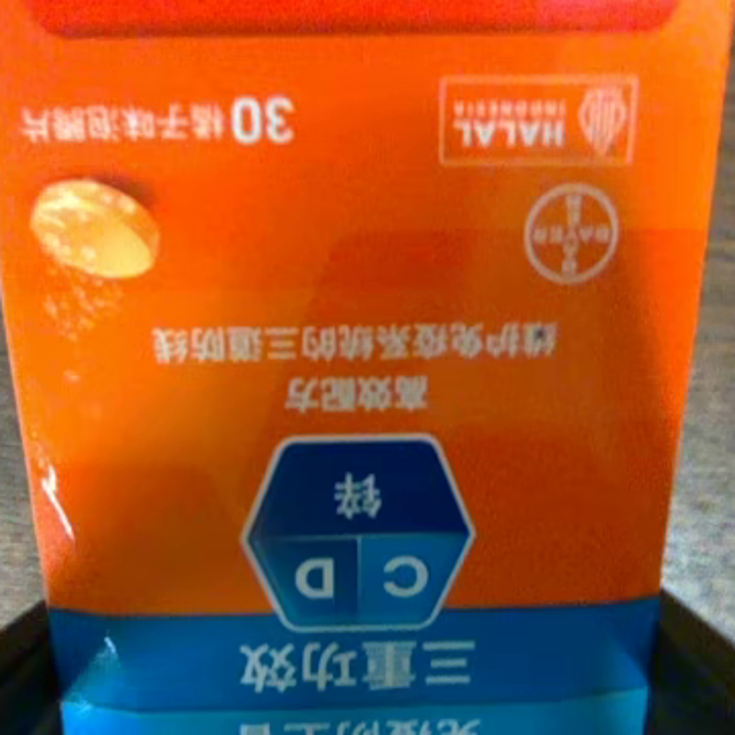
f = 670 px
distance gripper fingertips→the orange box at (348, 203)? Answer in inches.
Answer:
It measures 2.4 in.
